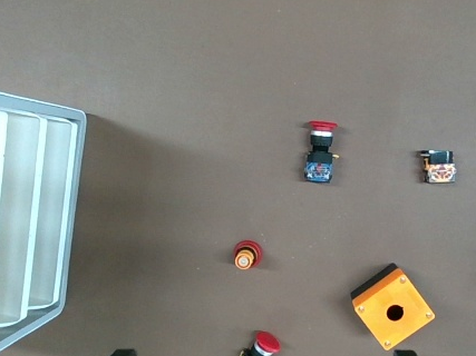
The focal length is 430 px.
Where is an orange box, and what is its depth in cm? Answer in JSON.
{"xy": [391, 307], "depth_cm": 55.4}
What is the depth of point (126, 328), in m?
0.62
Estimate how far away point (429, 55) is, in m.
0.57
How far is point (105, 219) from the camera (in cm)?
59.9
